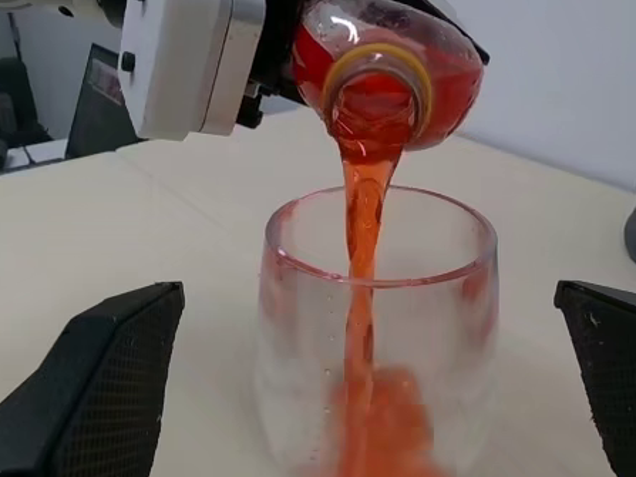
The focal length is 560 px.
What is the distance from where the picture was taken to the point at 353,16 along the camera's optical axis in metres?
0.162

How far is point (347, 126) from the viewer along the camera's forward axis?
16.4cm

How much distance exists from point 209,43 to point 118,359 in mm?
100

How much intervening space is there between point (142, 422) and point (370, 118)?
0.364ft

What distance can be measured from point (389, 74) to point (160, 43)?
62 millimetres

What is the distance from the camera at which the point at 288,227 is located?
163mm

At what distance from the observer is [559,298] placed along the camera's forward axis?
0.106 m

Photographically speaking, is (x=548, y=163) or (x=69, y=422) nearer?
(x=69, y=422)

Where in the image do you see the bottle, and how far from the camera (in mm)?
[383, 71], 156 mm

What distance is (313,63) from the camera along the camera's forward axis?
0.533ft

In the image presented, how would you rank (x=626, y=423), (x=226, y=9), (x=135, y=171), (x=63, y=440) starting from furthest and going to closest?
(x=135, y=171) > (x=226, y=9) > (x=626, y=423) > (x=63, y=440)

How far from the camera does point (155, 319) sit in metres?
0.087

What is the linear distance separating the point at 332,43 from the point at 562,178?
0.568 metres

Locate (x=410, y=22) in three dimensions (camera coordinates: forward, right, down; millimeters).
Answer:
(165, 27, -64)

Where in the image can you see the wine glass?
[377, 345]

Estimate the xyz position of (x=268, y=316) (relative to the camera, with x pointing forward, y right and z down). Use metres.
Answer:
(0.168, -0.015, 0.023)

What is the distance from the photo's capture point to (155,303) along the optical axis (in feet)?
0.289

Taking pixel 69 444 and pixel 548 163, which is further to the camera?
pixel 548 163

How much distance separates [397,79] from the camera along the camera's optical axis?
15.7 cm
